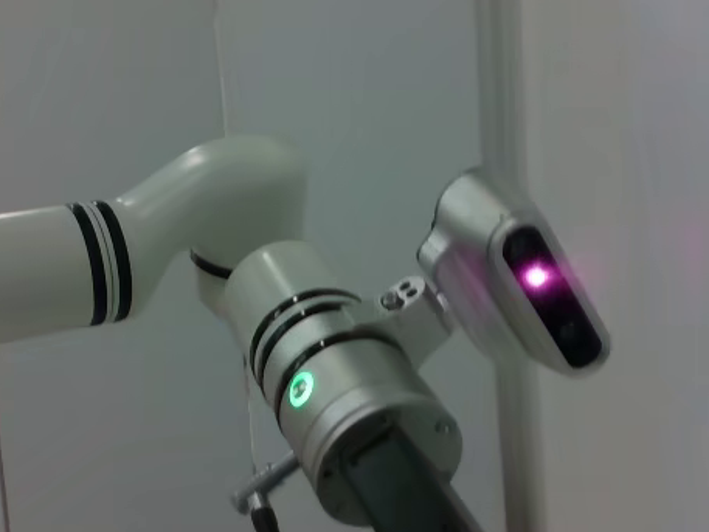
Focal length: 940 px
What's the depth to pixel column 208, row 487? Roughly is fine.
roughly 130 centimeters

Is pixel column 22, row 168 further back in the scene than pixel column 584, row 492? True or false?
true

Need depth of pixel column 47, row 511 from the camera. Roughly is fine.
roughly 129 centimeters

Please tell me the depth of pixel column 477, row 484 as seen from the camera. Roughly is fine.
roughly 113 centimeters

